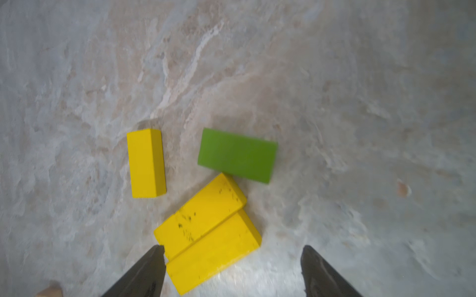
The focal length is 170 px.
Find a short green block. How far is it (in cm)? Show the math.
Position in the image: (242, 156)
Edges: (200, 148), (273, 163)
Size in pixels = √((273 − 200)² + (163 − 148)²) = 75 px
Actual size ≈ 6.1 cm
Depth = focal length × actual size / size in pixels = 170 × 6.1 / 75 = 13.8 cm
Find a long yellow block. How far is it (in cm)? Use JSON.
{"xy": [233, 239], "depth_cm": 13.5}
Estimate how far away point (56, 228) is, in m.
0.233
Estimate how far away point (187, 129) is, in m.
0.161
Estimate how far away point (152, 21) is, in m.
0.171
